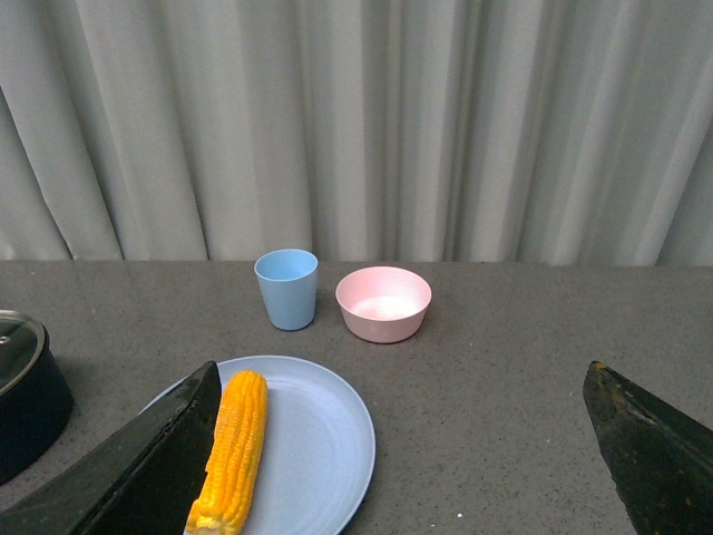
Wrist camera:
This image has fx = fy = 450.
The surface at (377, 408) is 0.000 meters above the work surface.
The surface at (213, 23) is 0.339 meters above the work surface.
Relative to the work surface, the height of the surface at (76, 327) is 0.000 meters.
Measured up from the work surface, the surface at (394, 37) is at 0.320 meters.
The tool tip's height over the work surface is 0.277 meters.
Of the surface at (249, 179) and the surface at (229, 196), the surface at (249, 179) is higher.
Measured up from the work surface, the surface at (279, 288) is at 0.071 meters.
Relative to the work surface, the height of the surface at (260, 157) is 0.175 meters.
